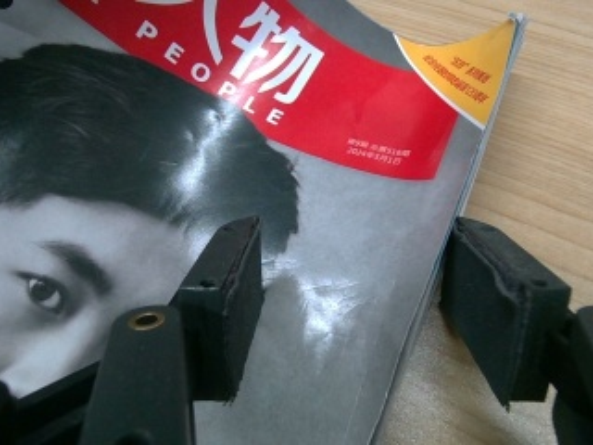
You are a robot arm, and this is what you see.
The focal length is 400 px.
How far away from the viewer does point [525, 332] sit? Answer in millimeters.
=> 63 mm from the camera.
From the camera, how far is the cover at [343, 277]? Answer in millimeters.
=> The cover at [343, 277] sits about 92 mm away.
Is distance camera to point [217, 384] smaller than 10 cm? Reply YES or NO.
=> YES
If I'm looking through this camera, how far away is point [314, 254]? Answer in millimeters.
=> It's roughly 95 mm from the lens.
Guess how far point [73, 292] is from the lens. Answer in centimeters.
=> I'd estimate 9.6 cm.
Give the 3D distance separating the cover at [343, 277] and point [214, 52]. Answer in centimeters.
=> Around 9.1 cm, point to point.
